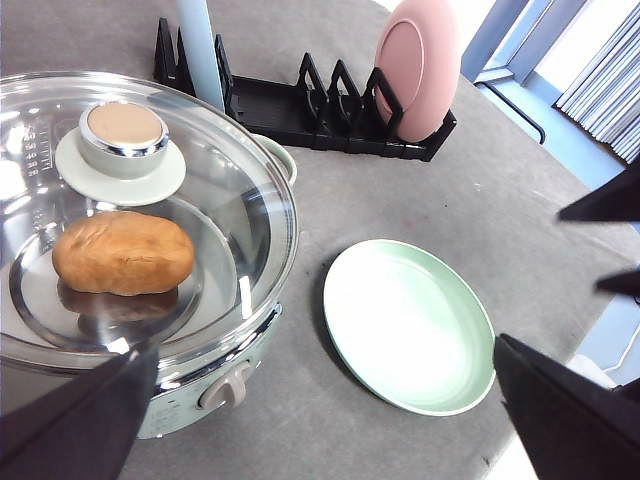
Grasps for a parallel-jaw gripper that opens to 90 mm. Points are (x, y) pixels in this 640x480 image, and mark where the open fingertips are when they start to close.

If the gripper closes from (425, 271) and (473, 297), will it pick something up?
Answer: No

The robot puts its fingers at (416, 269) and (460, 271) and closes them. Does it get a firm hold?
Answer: No

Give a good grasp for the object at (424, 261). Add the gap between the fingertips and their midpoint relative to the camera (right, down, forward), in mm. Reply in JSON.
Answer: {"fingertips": [[422, 282], [437, 255]], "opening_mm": 59, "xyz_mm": [120, 36, 561]}

